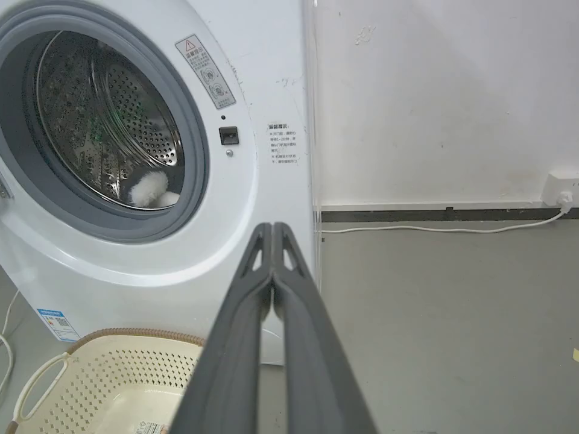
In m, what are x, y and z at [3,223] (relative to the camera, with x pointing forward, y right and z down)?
(0.515, -0.544, 0.010)

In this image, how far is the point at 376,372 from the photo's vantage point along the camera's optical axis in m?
0.621

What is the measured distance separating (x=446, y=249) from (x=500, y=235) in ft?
0.589

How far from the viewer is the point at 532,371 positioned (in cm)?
59.5

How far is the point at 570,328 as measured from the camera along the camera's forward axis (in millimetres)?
665

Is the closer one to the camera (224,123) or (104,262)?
(224,123)

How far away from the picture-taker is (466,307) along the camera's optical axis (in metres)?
0.734

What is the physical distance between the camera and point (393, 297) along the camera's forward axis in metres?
0.780

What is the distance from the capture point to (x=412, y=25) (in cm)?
78.2

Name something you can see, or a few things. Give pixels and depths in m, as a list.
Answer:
- socket [566, 181]: 0.878 m

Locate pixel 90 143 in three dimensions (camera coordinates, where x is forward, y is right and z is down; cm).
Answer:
(59.2, -41.1, -15.4)

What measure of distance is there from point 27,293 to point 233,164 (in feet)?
1.909

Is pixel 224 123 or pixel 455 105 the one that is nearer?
pixel 224 123

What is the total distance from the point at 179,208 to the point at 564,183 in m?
1.042

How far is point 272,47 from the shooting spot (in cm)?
33.6

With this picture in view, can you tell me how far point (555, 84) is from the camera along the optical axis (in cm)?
80.6

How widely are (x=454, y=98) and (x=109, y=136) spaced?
34.09 inches

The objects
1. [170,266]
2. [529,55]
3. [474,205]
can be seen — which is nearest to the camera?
[170,266]
